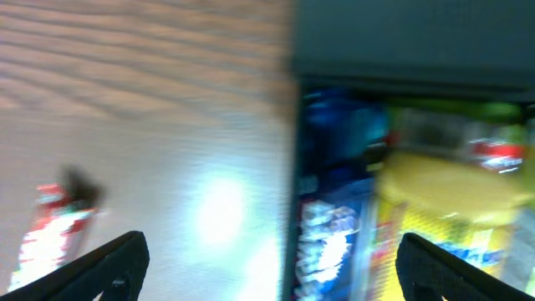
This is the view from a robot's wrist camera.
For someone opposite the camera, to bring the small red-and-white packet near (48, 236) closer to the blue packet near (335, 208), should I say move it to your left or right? Left
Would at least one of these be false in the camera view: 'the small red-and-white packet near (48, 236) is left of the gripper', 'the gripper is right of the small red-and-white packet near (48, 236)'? No
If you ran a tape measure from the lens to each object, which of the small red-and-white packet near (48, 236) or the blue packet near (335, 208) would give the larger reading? The small red-and-white packet
